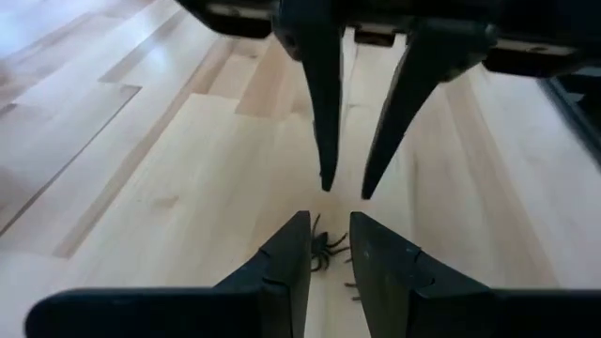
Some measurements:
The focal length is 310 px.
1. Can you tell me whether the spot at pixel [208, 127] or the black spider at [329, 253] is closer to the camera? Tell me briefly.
That would be the black spider at [329, 253].
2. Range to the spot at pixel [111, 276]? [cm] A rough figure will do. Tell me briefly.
It's about 15 centimeters away.
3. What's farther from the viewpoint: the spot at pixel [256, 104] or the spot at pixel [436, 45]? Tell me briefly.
The spot at pixel [256, 104] is further away.
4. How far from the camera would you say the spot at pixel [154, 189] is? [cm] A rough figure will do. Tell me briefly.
I'd estimate 19 centimeters.
